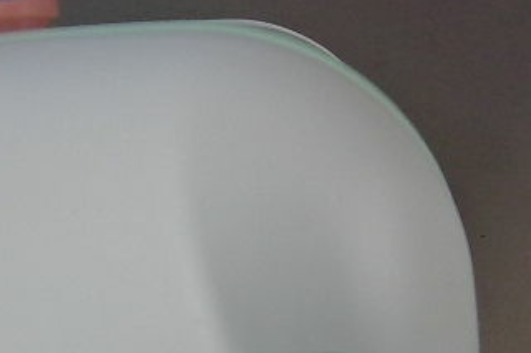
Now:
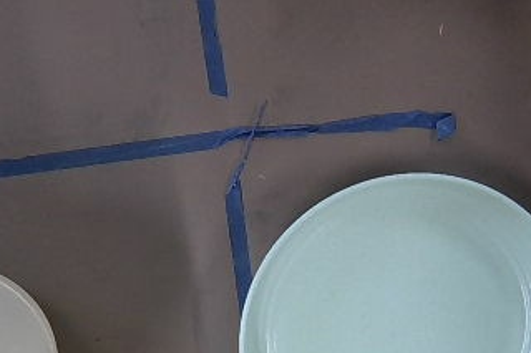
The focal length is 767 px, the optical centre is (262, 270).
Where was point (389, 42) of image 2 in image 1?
out of view
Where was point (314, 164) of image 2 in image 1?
out of view
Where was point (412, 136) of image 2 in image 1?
out of view
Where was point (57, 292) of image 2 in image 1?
[372, 80]
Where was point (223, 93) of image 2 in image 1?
out of view
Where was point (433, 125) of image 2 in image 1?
out of view
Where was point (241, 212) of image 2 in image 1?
out of view
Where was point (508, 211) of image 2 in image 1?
out of view
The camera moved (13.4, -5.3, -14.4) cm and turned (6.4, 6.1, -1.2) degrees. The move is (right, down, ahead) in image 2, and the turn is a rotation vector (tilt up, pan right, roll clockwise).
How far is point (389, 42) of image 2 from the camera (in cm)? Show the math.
Match in image 1: out of view, so can't triangulate
Depth by eye ≈ 43.1 cm
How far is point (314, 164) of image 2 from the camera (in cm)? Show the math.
Match in image 1: out of view, so can't triangulate
Depth by eye ≈ 44.5 cm
